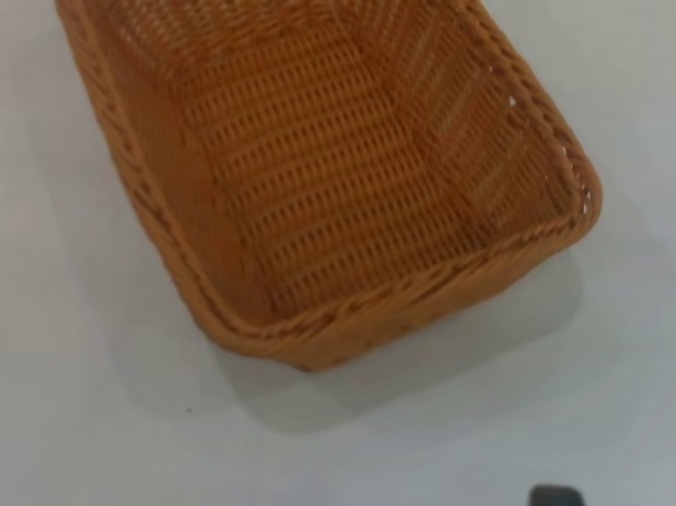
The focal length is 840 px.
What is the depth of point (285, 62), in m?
0.52
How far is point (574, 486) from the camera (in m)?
0.42
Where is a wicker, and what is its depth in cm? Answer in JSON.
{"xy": [347, 171], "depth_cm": 49.1}
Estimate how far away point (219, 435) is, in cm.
42.8
